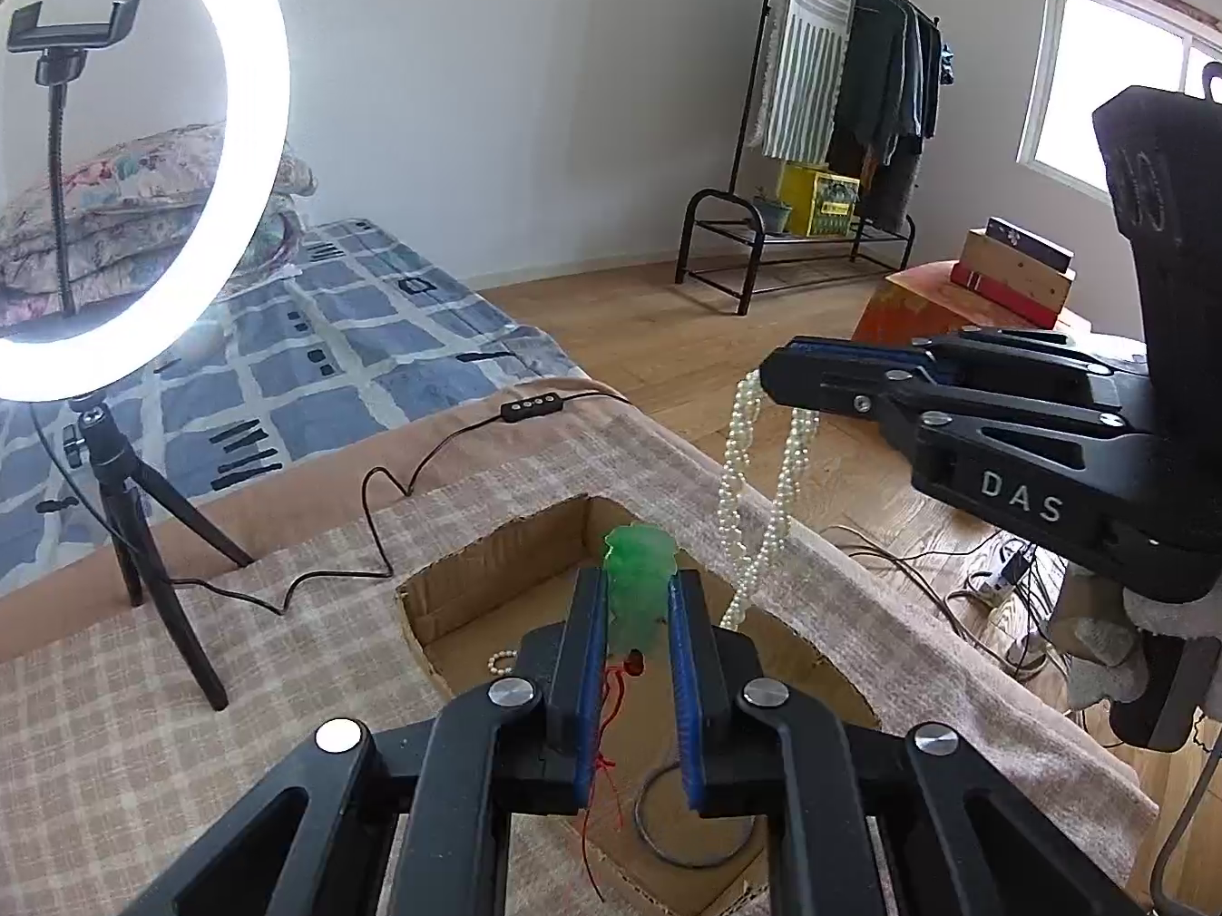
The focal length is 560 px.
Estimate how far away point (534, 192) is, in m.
1.678
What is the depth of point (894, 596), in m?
0.439
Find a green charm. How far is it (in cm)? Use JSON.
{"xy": [639, 564], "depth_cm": 12.0}
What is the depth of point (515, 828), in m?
0.253
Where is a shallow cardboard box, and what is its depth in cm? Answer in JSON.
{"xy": [473, 605], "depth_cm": 36.0}
